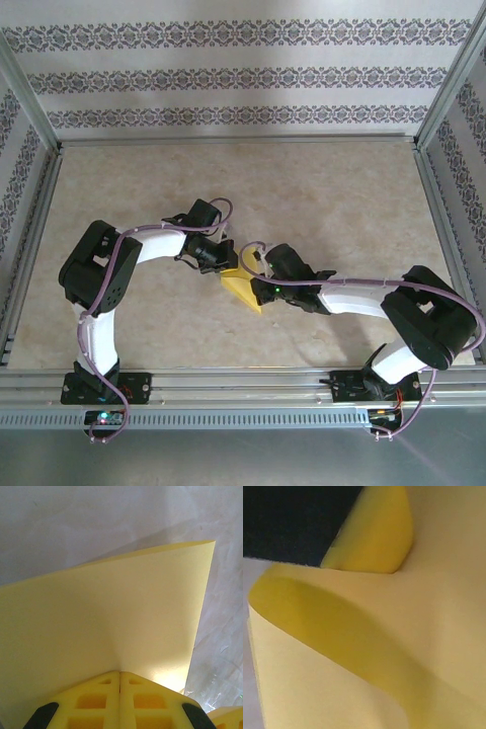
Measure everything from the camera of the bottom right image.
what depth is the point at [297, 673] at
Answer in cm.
13.2 cm

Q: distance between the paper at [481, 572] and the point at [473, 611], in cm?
1.2 cm

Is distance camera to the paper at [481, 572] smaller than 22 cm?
yes

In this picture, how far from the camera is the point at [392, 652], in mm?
119 mm

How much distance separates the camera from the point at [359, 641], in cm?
12.5 cm

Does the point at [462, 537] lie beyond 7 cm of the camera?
yes

